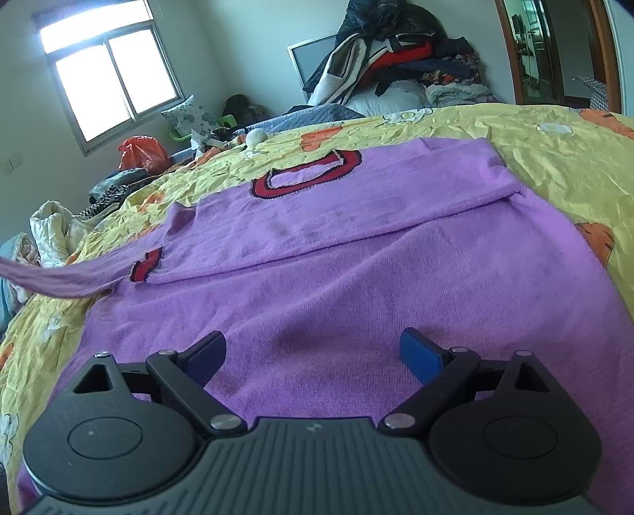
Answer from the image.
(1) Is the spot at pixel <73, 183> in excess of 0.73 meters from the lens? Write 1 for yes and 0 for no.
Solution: 1
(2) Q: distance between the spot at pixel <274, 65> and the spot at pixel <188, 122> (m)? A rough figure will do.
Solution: 0.97 meters.
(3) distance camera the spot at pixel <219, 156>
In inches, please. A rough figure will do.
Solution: 30 inches.
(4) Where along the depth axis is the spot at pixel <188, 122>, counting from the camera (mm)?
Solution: 2149 millimeters.
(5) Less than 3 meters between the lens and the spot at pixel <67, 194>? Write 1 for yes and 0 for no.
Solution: 1
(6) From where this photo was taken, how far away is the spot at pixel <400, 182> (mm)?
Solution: 285 millimeters.
